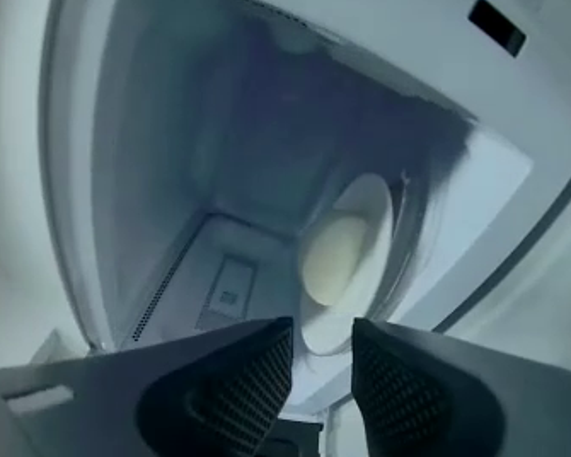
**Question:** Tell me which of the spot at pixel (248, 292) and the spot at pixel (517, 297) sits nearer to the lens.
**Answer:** The spot at pixel (517, 297)

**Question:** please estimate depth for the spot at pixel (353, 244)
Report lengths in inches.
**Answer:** 7.3 inches

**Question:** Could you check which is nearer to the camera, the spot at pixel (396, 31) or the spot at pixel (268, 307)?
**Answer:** The spot at pixel (396, 31)

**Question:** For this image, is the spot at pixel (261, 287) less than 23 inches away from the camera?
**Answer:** Yes

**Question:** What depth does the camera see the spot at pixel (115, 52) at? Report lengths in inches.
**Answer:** 3.1 inches

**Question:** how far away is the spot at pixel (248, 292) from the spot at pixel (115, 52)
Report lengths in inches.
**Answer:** 12.6 inches

